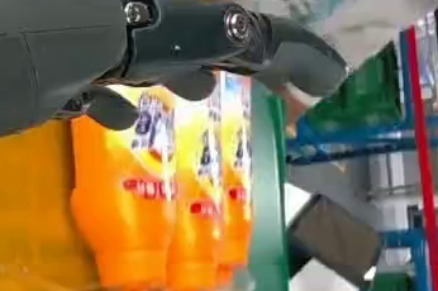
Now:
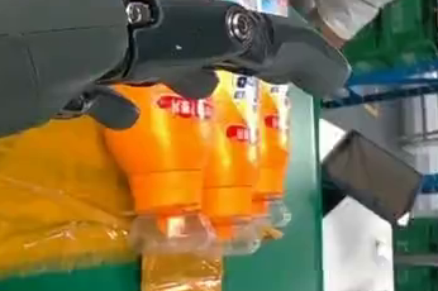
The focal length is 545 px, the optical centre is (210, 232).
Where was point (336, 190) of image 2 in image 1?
[301, 252]
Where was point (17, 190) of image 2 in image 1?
out of view
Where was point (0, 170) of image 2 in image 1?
out of view
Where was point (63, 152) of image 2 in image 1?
[30, 231]
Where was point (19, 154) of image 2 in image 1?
out of view
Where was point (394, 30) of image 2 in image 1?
[358, 92]
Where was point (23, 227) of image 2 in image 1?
out of view
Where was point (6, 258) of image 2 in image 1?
out of view
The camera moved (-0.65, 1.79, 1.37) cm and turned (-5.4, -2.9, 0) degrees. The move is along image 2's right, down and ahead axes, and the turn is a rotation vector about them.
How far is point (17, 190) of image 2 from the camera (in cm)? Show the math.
Same point in image 1: out of view, so can't triangulate
Estimated depth ≈ 33.2 cm
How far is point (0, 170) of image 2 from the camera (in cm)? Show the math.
Same point in image 1: out of view, so can't triangulate
Estimated depth ≈ 32.2 cm
